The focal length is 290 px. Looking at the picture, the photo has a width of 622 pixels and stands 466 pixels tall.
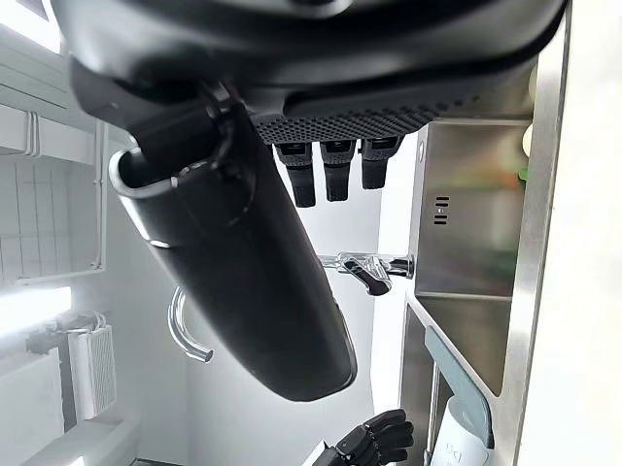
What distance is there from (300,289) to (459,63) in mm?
51

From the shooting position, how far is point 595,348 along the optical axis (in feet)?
0.391

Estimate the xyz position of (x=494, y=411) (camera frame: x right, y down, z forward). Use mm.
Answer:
(132, 122, 210)

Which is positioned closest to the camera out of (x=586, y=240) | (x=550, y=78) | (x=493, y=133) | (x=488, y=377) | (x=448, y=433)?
(x=586, y=240)

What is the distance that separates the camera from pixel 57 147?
2.034 m

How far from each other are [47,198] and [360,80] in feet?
10.061

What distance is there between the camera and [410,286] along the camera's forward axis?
0.494m

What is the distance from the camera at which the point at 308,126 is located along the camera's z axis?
0.081 m

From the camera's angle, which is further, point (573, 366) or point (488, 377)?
point (488, 377)

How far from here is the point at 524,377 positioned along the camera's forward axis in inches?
6.91

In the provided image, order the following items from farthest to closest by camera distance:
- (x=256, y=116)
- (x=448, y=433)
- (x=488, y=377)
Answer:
(x=448, y=433) → (x=488, y=377) → (x=256, y=116)

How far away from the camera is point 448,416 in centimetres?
29.5

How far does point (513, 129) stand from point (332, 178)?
0.401m

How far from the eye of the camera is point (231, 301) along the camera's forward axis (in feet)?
0.208

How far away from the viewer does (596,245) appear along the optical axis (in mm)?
123

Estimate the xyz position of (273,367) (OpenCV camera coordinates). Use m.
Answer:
(-0.009, 0.032, 0.075)

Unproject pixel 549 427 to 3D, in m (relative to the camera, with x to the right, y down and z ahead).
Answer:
(0.120, 0.093, 0.146)

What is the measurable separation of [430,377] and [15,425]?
84.33 inches

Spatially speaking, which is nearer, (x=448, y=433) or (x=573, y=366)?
(x=573, y=366)

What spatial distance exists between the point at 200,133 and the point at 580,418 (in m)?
0.182

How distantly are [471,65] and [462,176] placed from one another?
0.453 meters

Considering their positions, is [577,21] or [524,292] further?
[524,292]

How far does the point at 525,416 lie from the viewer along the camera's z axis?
172 mm
